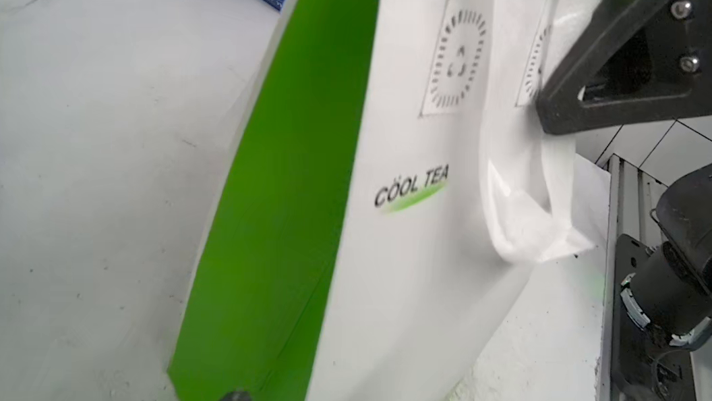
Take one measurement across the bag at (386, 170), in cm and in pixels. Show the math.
Physical size ≈ 13.5 cm
Edges: (246, 116), (584, 246)
Apparent size = sqrt((584 - 246)^2 + (246 - 116)^2) = 362 px
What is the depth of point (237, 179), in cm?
15.9
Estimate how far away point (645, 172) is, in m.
0.68
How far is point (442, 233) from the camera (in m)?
0.14
